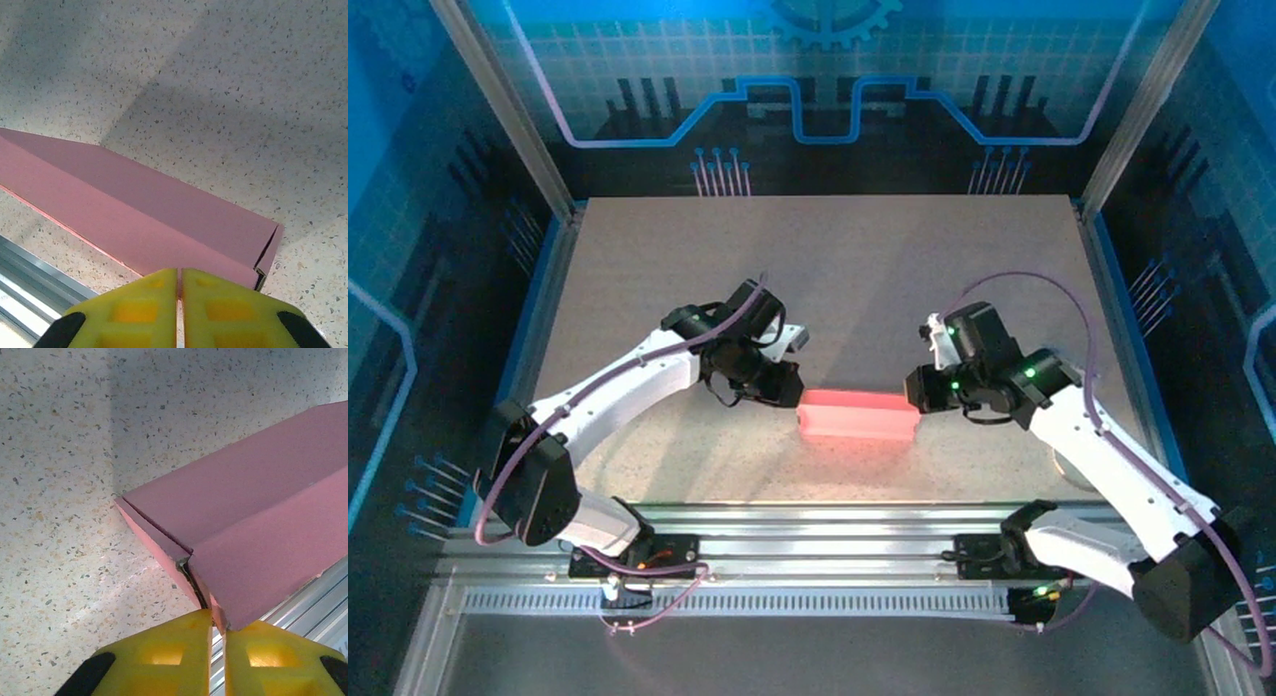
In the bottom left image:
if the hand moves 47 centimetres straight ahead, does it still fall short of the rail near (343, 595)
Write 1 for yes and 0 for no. 0
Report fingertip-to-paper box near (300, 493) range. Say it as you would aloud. Five centimetres
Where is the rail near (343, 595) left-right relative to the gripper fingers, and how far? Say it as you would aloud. Fifteen centimetres to the right
